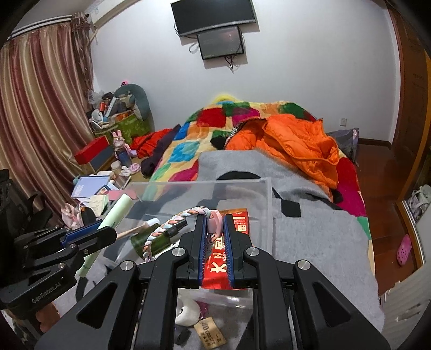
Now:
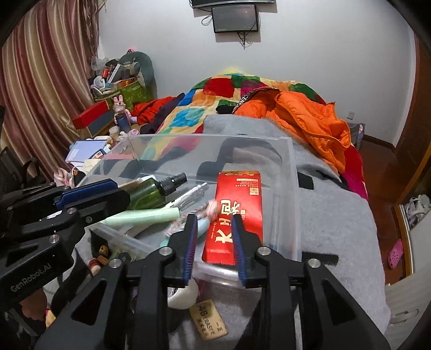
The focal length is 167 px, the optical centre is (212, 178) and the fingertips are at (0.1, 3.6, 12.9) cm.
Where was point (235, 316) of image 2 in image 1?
[231, 330]
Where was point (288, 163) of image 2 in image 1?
[268, 204]
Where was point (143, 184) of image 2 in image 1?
[150, 229]
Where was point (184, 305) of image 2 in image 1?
[189, 322]
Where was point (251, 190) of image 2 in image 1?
[239, 227]
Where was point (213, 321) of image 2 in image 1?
[213, 334]
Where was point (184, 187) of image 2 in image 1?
[186, 229]
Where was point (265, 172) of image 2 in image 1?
[254, 206]
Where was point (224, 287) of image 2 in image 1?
[222, 307]
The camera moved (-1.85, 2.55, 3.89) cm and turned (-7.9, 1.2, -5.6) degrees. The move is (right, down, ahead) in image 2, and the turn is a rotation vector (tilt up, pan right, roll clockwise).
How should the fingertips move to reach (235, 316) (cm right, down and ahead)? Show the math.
Match in image 1: (231, 330)
Lens distortion: too large to triangulate
Estimated depth ≈ 11.6 cm
Right of the camera ≈ 2.2 cm
Down from the camera ≈ 13.1 cm
Offset = (right, down, depth) - fingertips = (2.2, 13.1, 11.6) - (0.1, 3.6, 12.9) = (2.1, 9.5, -1.3) cm
Is that point where the fingertips would close? no
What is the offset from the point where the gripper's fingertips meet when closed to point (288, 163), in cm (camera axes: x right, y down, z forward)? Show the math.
Match in image 1: (268, 204)
Lens distortion: too large to triangulate
Estimated depth ≈ 16.3 cm
Right of the camera ≈ 8.0 cm
Down from the camera ≈ -1.6 cm
Offset = (right, down, depth) - fingertips = (8.0, -1.6, 16.3) - (0.1, 3.6, 12.9) = (7.9, -5.2, 3.4) cm
Is that point where the fingertips would close? no
